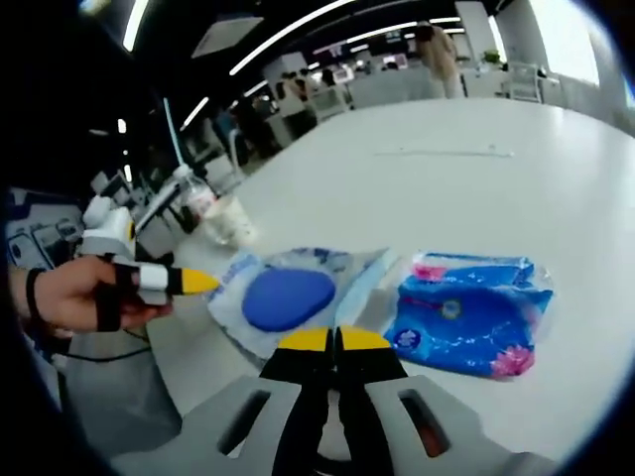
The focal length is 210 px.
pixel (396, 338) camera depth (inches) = 5.7
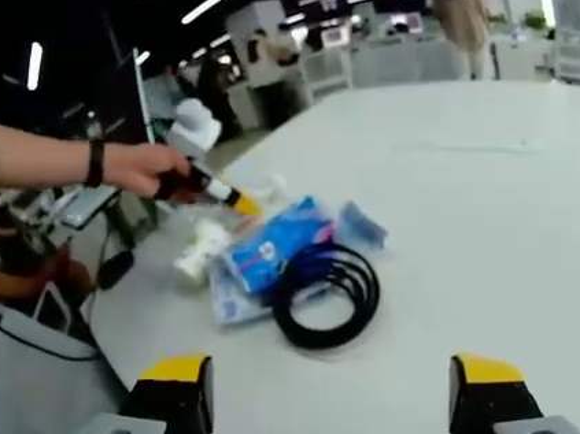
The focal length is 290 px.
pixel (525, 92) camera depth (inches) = 23.0
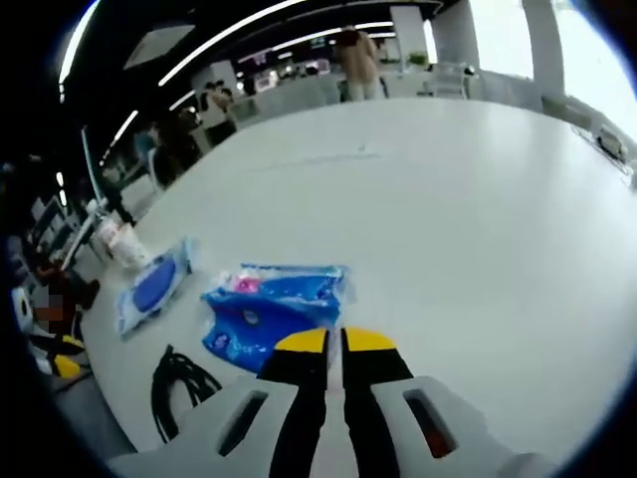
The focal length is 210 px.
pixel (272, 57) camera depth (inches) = 96.5
